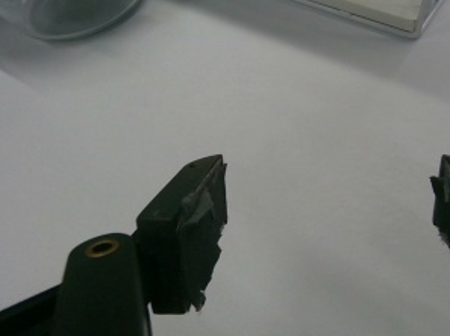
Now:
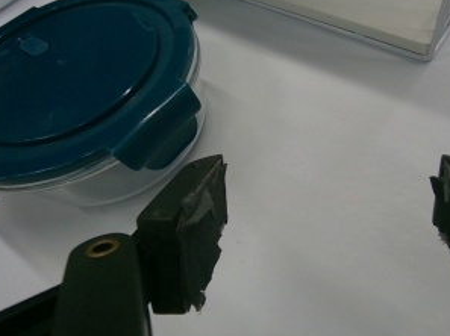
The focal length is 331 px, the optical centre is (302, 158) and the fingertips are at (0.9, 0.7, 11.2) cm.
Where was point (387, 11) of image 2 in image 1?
out of view
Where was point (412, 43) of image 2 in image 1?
[399, 19]
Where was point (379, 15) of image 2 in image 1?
out of view
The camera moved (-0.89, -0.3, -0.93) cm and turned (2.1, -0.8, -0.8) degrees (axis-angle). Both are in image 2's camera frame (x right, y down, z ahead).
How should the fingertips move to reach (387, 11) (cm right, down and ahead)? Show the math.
Match in image 1: out of view, so can't triangulate
Estimated depth ≈ 26.4 cm
Right of the camera ≈ 6.8 cm
Down from the camera ≈ -11.9 cm
Offset = (right, down, depth) - fingertips = (6.8, -11.9, 26.4) - (0.9, 0.7, 11.2) = (5.9, -12.6, 15.2) cm
Between the fingers? no
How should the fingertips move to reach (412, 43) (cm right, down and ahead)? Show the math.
Match in image 1: (399, 19)
Lens distortion: small
Without the rotation = (399, 19) rotated by (-2.1, 0.8, 0.8) degrees = (404, 34)
Parallax in y = 34 - 43 = -9 px, too small to triangulate
Estimated depth ≈ 24.5 cm
Right of the camera = (x - centre x) · depth / focal length = (412 - 302) · 24.5 / 331 = 8.1 cm
Down from the camera = (y - centre y) · depth / focal length = (43 - 158) · 24.5 / 331 = -8.5 cm
Offset = (right, down, depth) - fingertips = (8.1, -8.5, 24.5) - (0.9, 0.7, 11.2) = (7.2, -9.2, 13.3) cm
Between the fingers? no
